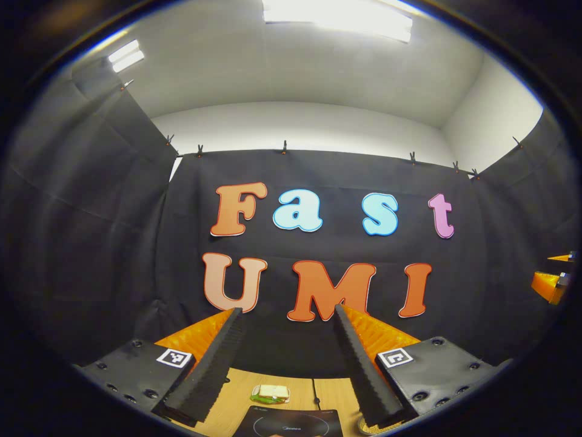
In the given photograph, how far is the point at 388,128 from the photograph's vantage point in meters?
1.69

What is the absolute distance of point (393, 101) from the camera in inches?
65.31

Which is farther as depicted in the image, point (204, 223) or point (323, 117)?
point (323, 117)

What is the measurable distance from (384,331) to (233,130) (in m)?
2.13

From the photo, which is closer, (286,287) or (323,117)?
(286,287)

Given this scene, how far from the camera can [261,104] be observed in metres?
1.94

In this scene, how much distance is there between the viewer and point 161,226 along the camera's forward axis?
76.8 cm

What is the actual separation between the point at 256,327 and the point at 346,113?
2291 millimetres

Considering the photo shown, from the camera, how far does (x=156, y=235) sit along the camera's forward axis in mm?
740

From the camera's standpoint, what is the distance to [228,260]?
72.7 centimetres

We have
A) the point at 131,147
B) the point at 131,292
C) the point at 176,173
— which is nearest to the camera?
the point at 131,292

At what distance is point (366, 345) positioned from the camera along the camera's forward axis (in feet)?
0.26

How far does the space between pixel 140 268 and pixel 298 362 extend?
2.608 feet

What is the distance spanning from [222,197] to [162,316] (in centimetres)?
71.1

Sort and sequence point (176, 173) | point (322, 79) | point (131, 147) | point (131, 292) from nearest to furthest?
point (131, 292) → point (131, 147) → point (176, 173) → point (322, 79)

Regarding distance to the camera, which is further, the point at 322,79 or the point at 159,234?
the point at 322,79

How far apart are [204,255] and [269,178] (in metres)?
0.50

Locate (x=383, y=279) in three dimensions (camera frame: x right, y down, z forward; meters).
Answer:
(0.351, 0.260, 0.631)

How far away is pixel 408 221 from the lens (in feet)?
2.29

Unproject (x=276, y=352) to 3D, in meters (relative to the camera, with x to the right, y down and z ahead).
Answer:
(-0.052, 0.610, 0.590)

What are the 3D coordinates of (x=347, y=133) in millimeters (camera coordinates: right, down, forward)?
(554, -946, 1649)

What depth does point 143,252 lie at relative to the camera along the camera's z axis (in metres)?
0.65

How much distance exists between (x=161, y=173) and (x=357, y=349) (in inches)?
43.50
